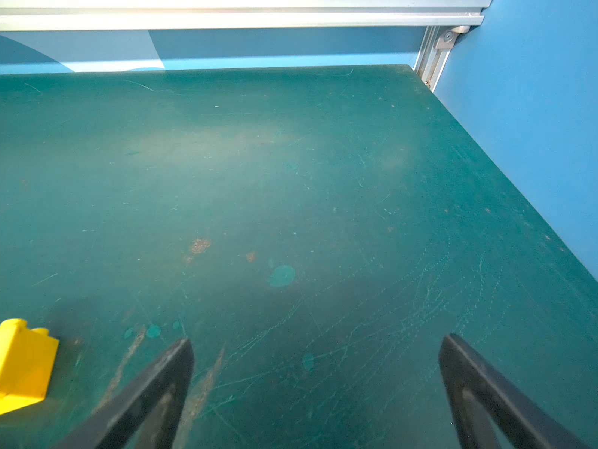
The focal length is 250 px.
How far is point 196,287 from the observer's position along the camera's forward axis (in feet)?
0.598

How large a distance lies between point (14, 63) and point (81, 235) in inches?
12.81

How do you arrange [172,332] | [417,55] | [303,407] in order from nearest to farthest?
[303,407]
[172,332]
[417,55]

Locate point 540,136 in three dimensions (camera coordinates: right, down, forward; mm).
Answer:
(250, -85, 247)

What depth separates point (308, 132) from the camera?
0.287 metres

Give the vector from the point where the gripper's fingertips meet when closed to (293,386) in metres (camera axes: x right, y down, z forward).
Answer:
(-0.005, 0.042, 0.053)

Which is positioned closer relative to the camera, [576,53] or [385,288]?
[385,288]

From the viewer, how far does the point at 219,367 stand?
15.5cm

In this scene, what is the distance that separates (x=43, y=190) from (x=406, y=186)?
0.332 m

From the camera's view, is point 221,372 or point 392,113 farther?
point 392,113

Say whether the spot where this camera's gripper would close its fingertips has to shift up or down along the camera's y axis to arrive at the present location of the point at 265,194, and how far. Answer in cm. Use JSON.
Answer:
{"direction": "up", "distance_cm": 7.1}

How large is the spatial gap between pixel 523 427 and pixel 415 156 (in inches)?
9.69

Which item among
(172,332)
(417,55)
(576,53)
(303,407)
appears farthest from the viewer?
(417,55)

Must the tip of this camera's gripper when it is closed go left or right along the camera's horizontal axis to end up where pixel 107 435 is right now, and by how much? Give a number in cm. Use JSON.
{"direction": "left", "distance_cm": 4.6}

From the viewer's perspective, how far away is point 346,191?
0.775ft

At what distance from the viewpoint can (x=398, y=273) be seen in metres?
0.190

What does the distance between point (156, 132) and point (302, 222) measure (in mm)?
198

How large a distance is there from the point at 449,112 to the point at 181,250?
0.350 metres

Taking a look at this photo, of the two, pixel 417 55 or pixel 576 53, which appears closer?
pixel 576 53

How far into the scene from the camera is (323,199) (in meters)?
0.230

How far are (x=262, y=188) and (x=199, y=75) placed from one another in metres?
0.232

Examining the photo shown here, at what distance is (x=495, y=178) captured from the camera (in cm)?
24.9

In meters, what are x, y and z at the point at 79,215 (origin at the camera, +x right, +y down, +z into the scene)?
(-0.182, -0.008, 0.215)

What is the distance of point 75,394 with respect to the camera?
147 millimetres

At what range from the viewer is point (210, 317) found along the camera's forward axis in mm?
171

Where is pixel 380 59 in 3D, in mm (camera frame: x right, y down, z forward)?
(130, -247, 383)

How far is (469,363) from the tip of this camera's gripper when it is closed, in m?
0.054
